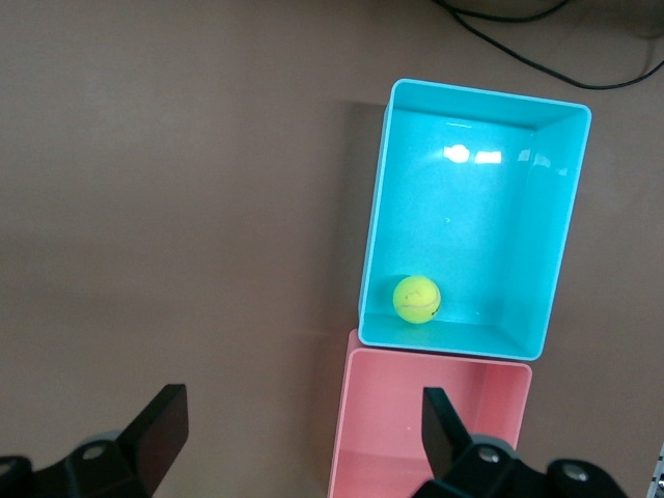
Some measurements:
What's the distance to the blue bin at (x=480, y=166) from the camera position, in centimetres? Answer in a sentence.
The z-distance from the camera to the blue bin at (x=480, y=166) is 57.9 centimetres.
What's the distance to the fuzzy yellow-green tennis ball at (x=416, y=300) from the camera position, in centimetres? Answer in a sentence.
The z-distance from the camera to the fuzzy yellow-green tennis ball at (x=416, y=300) is 55.4 centimetres.
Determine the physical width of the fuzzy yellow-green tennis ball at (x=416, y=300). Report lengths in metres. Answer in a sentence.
To fit around the fuzzy yellow-green tennis ball at (x=416, y=300), the fingers should spread 0.065 metres.
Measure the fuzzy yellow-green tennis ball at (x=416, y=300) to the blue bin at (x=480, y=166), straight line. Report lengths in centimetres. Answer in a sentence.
The Euclidean distance from the fuzzy yellow-green tennis ball at (x=416, y=300) to the blue bin at (x=480, y=166) measures 21.6 centimetres.
